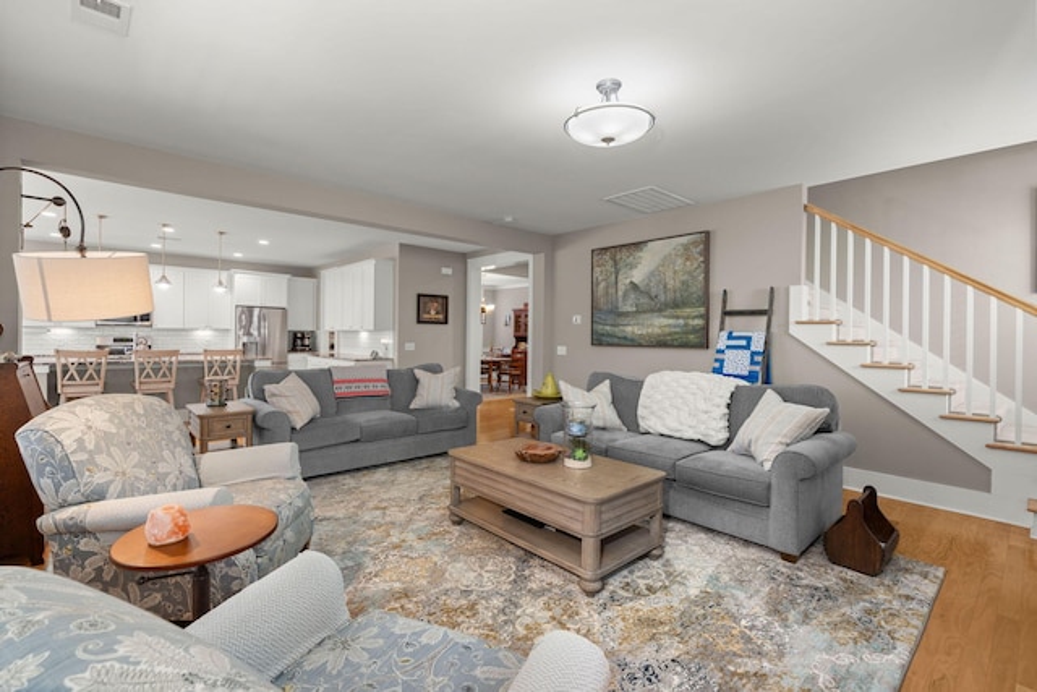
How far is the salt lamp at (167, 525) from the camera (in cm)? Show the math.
Edges: (144, 525), (190, 525)
True size ≈ 14.4 cm
Size in pixels = 190 - 144 = 46 px
Focal length ≈ 490 px
Distance = focal length × true size / size in pixels = 490 × 14.4 / 46 = 153.4 cm
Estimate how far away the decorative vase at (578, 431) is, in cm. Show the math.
Edges: (579, 400), (578, 469)
True size ≈ 39.5 cm
Size in pixels = √((579 - 578)² + (469 - 400)²) = 69 px
Distance = focal length × true size / size in pixels = 490 × 39.5 / 69 = 280.5 cm
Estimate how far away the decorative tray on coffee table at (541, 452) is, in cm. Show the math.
Edges: (515, 451), (561, 455)
True size ≈ 27.4 cm
Size in pixels = √((561 - 515)² + (455 - 451)²) = 46 px
Distance = focal length × true size / size in pixels = 490 × 27.4 / 46 = 291.9 cm
